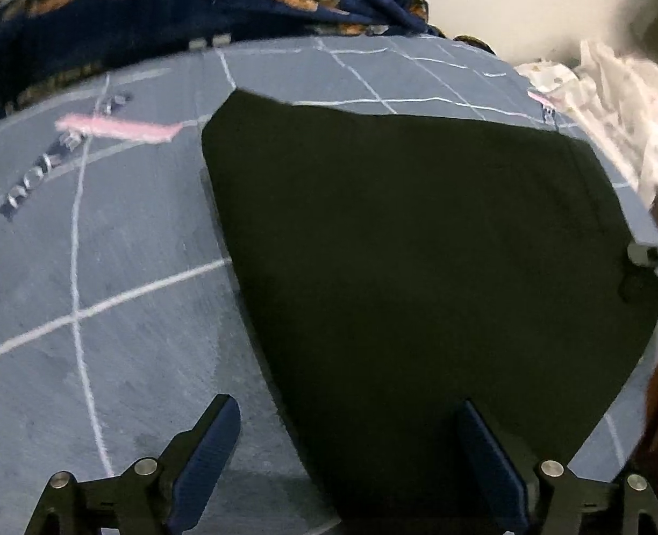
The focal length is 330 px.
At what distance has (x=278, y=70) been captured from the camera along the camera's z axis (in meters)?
0.28

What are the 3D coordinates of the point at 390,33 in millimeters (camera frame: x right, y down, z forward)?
(89, -378, 423)

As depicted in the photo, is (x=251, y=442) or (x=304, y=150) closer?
(x=251, y=442)

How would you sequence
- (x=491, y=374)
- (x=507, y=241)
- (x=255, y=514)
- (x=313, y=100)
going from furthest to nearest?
1. (x=313, y=100)
2. (x=507, y=241)
3. (x=491, y=374)
4. (x=255, y=514)

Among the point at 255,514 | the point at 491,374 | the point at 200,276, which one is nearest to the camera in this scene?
the point at 255,514

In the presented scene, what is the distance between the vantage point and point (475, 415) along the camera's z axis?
9.9 cm

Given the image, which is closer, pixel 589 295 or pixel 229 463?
pixel 229 463

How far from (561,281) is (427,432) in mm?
128

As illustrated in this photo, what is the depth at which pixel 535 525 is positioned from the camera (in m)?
0.04

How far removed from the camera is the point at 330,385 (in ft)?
0.40

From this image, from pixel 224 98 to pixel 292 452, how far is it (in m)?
0.25

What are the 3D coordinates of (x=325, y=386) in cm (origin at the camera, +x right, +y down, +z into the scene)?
(-0.2, 4.5, 12.0)

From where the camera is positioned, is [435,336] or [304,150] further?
[304,150]

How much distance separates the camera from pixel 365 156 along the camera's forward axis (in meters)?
0.18

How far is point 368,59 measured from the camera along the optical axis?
33.4cm

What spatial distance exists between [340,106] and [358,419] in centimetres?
23.7

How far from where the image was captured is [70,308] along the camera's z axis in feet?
0.42

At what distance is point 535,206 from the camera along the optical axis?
19.0 cm

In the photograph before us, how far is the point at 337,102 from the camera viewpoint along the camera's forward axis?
258 millimetres

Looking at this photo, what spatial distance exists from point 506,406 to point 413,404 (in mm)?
46

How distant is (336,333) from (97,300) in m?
0.12

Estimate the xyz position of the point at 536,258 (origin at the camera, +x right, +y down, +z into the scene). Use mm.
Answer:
(123, -9, 169)

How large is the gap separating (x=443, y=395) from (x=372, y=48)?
0.42 meters
